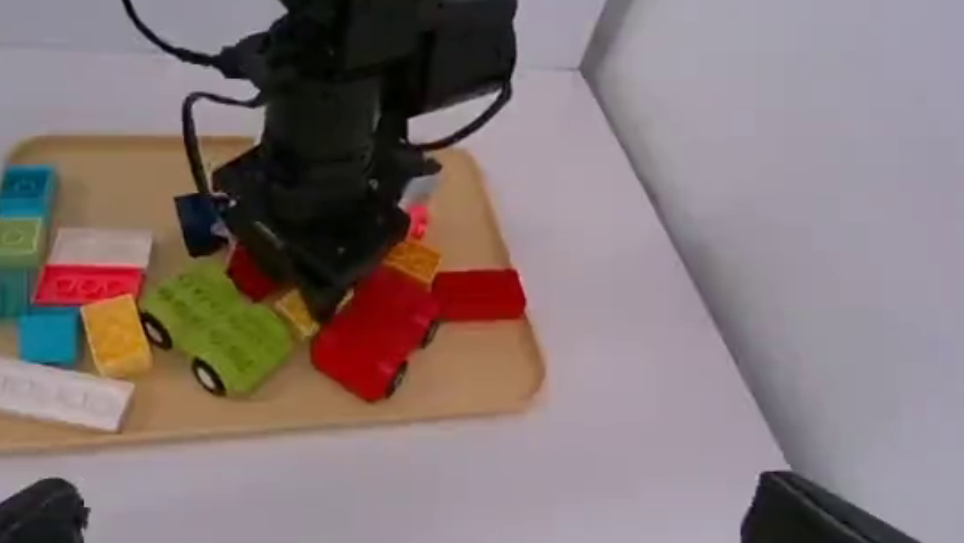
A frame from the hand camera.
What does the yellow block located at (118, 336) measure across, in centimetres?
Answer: That'd be about 3.4 cm.
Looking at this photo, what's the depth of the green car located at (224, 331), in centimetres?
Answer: Depth: 45.1 cm.
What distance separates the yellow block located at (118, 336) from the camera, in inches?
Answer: It's 17.3 in away.
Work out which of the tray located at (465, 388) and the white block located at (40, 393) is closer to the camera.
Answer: The closer one is the white block.
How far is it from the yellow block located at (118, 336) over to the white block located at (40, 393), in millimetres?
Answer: approx 54 mm
